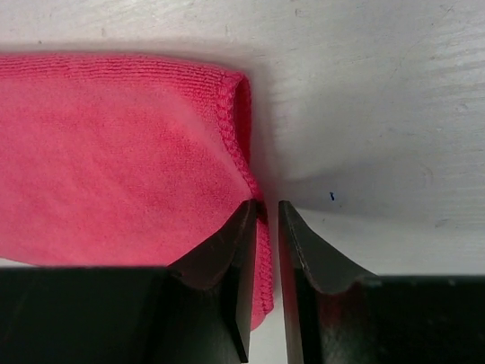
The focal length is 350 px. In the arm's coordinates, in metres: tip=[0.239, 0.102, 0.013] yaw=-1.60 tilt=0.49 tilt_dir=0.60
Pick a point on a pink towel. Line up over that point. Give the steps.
Pink towel: pixel (111, 156)
Where the gripper would land: (271, 198)
Gap right in the picture ≈ -0.078 m
Gap up in the picture ≈ 0.012 m
Picture right, in the arm's axes = (cos(yaw), sin(yaw)) = (cos(-1.60), sin(-1.60)) = (-0.029, -1.000)
Picture up, in the arm's axes = (-sin(yaw), cos(yaw)) = (1.000, -0.029)
Move = gap right · picture right + gap up · picture up = -0.078 · (-0.029, -1.000) + 0.012 · (1.000, -0.029) = (0.014, 0.078) m
Goal = tip + move = (0.239, 0.102) + (0.014, 0.078) = (0.253, 0.180) m
Distance to move = √(0.014² + 0.078²) = 0.079 m
Lined up to begin with (within 0.02 m)? 0.079 ≥ 0.02, so no
